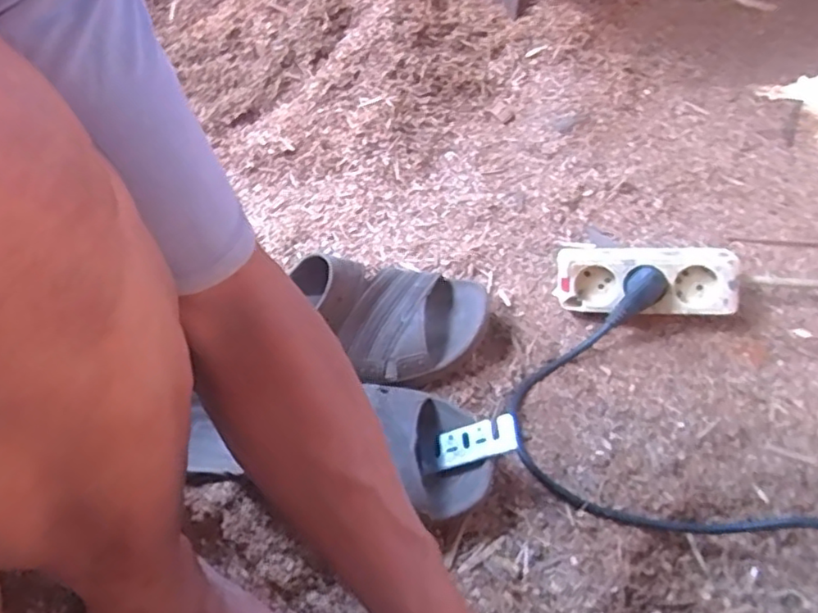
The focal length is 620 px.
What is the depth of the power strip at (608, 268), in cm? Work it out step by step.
Opposite edges: (556, 279), (739, 282)
True span: about 17.4 cm
Span in pixels = sqrt((739 - 556)^2 + (282 - 279)^2) = 183 px
Depth = focal length * true span / span in pixels = 620 * 17.4 / 183 = 59.0 cm
